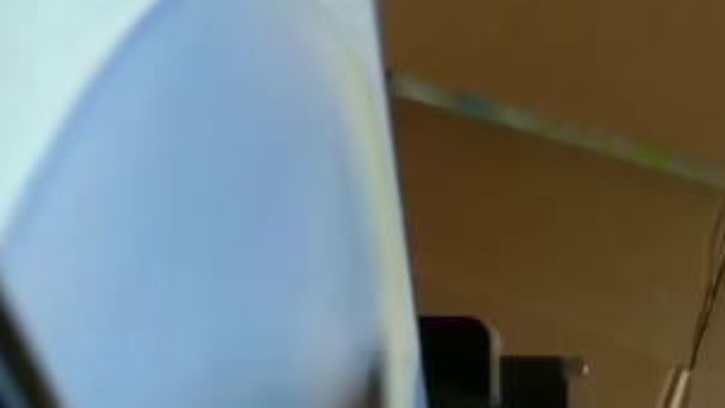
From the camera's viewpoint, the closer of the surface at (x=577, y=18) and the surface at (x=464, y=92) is the surface at (x=577, y=18).
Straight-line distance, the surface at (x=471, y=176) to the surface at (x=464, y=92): 111 mm.
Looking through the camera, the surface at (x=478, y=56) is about 863 mm away.
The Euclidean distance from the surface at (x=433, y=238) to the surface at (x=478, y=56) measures 254 mm.
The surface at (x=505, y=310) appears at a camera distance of 959 mm.
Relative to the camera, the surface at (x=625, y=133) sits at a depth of 896 mm.
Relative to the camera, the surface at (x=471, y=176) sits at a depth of 1017 mm.
